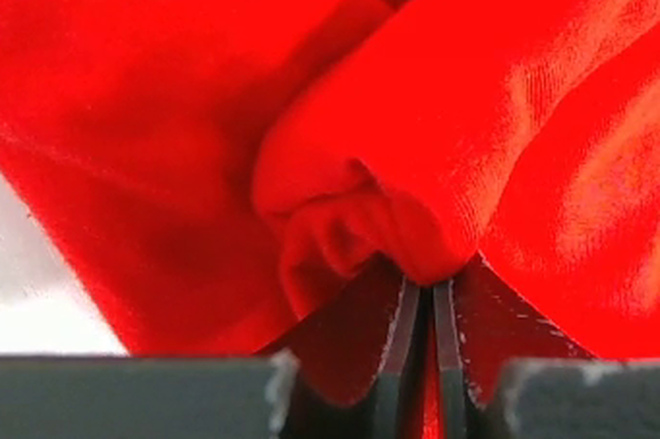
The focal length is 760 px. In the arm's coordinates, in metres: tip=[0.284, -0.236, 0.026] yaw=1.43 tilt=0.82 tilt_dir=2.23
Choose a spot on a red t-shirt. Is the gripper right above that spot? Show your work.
Red t-shirt: at (587, 49)
Going straight down, the gripper lands at: (412, 215)
Gap right in the picture ≈ 0.019 m
Gap up in the picture ≈ 0.036 m
Picture right, in the arm's axes = (cos(yaw), sin(yaw)) = (cos(1.43), sin(1.43)) = (0.140, 0.990)
Picture up, in the arm's axes = (-sin(yaw), cos(yaw)) = (-0.990, 0.140)
Move = gap right * picture right + gap up * picture up = 0.019 * (0.140, 0.990) + 0.036 * (-0.990, 0.140) = (-0.033, 0.024) m
New position = tip + move = (0.284, -0.236) + (-0.033, 0.024) = (0.251, -0.212) m
Length of the move = sqrt((-0.033)^2 + 0.024^2) = 0.041 m
Lined up (within 0.02 m)? 0.041 >= 0.02, so no
